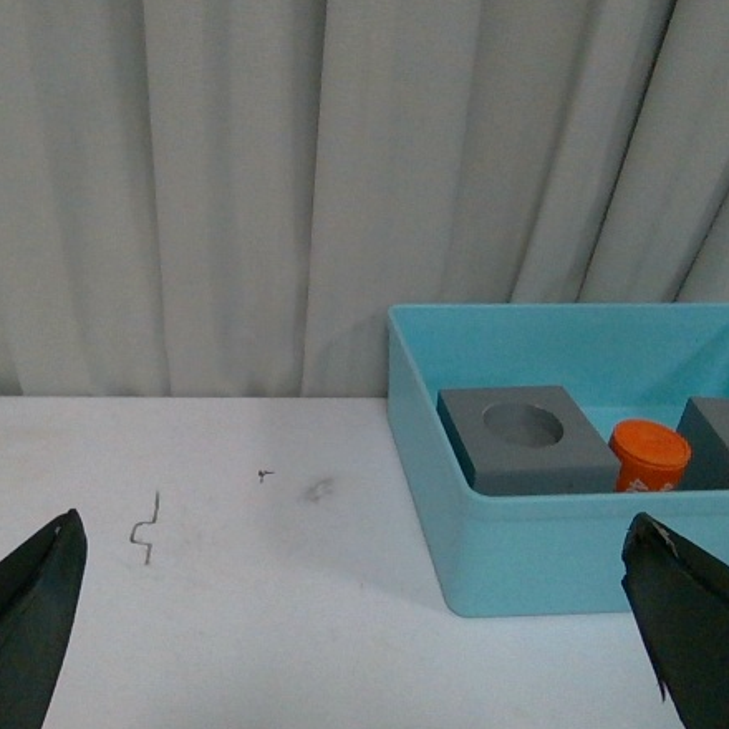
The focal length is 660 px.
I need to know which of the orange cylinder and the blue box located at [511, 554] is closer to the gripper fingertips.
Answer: blue box
